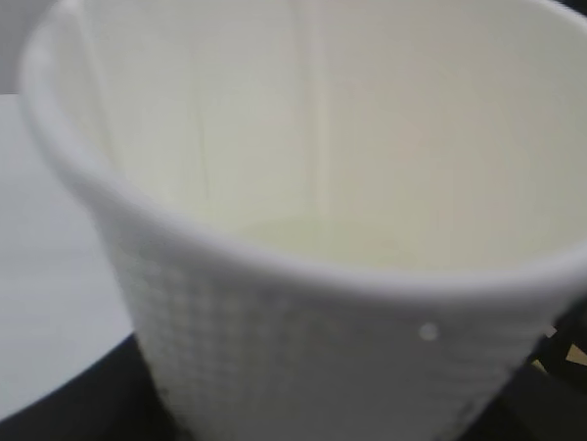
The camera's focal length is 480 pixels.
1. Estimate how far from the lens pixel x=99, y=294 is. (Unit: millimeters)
Roughly 368 mm from the viewpoint.
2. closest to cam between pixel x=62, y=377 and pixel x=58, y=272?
pixel x=62, y=377
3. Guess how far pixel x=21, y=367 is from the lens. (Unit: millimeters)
About 319 mm from the camera.
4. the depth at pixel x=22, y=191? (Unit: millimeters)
The camera is 458 mm from pixel x=22, y=191.
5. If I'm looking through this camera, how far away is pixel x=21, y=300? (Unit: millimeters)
The camera is 360 mm from pixel x=21, y=300.
